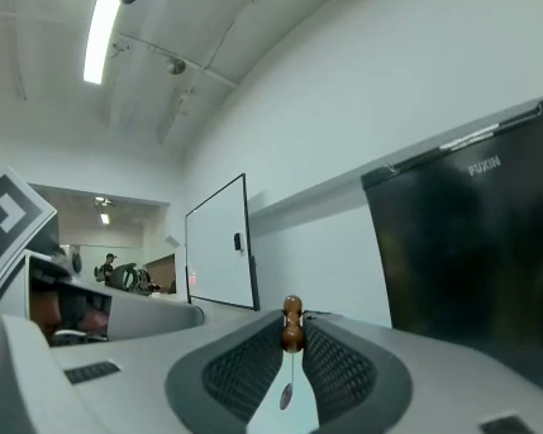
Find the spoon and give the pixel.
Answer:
[291, 329]

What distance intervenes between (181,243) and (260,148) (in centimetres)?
201.9

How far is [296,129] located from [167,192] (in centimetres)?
245.6

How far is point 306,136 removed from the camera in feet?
3.561

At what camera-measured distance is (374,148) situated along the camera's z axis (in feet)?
2.516

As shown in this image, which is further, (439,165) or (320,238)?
(320,238)

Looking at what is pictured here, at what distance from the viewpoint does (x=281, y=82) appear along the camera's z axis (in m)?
1.329

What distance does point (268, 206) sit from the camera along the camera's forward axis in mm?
1314

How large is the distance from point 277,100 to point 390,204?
137.3 cm

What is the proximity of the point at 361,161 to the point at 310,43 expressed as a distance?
1.103m

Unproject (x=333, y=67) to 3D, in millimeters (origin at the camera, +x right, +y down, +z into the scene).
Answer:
(361, -927, 963)

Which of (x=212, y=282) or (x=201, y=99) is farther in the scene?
(x=201, y=99)

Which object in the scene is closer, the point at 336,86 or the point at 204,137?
the point at 336,86

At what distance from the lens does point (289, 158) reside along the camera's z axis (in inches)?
46.58

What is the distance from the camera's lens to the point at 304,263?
1.206 metres

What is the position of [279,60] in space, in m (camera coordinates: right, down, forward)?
(0.036, -1.365, 1.392)

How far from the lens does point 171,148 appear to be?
9.795 feet

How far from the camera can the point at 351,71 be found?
0.871 m
